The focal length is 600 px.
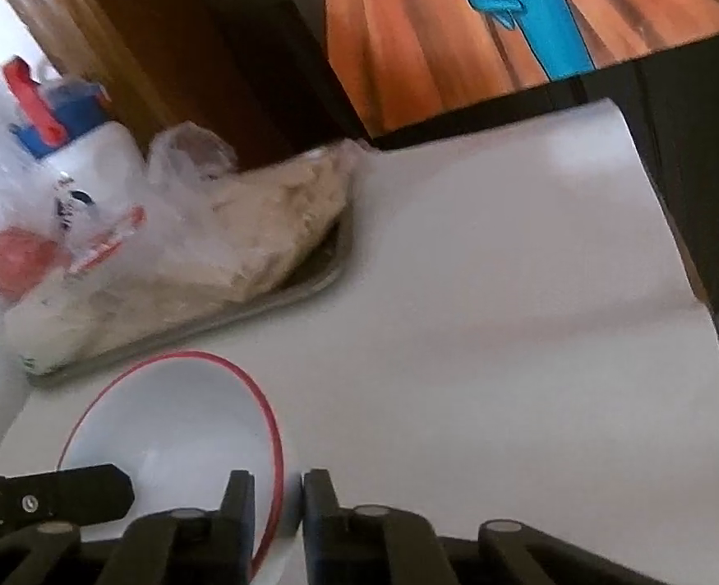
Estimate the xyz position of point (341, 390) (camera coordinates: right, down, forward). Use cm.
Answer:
(-0.9, 5.0, 30.9)

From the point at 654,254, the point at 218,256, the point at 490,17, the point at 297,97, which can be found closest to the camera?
the point at 654,254

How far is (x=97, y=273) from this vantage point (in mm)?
403

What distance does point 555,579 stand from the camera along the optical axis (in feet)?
0.25

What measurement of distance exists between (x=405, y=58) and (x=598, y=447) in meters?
0.60

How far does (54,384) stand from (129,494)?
0.34 meters

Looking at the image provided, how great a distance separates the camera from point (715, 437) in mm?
197

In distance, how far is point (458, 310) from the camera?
32.0 cm

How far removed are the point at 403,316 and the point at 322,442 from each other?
86 millimetres

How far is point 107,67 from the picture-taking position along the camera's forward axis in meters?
0.50

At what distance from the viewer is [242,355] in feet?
1.22

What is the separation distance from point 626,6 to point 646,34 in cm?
4.4

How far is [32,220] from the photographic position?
0.44 m

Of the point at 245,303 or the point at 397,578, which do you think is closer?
the point at 397,578

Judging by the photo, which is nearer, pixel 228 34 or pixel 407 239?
pixel 407 239

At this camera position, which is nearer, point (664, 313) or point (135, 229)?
point (664, 313)

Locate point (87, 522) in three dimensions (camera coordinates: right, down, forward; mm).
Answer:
(-76, 65, 152)

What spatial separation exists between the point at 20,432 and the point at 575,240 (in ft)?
1.39

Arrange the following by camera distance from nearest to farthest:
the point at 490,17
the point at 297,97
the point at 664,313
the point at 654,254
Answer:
1. the point at 664,313
2. the point at 654,254
3. the point at 490,17
4. the point at 297,97

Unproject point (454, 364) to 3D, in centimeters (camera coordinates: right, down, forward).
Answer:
(4.6, 3.4, 29.0)

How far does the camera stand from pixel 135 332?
0.42 meters

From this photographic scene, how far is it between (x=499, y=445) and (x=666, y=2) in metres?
0.64

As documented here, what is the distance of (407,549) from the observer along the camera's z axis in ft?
0.28
